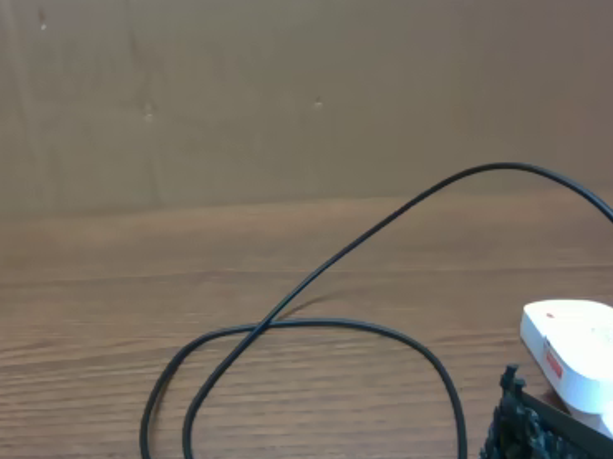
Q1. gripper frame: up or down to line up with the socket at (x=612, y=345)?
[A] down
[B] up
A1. A

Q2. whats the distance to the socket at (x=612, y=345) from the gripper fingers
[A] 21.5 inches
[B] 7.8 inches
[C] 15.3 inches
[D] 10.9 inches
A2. D

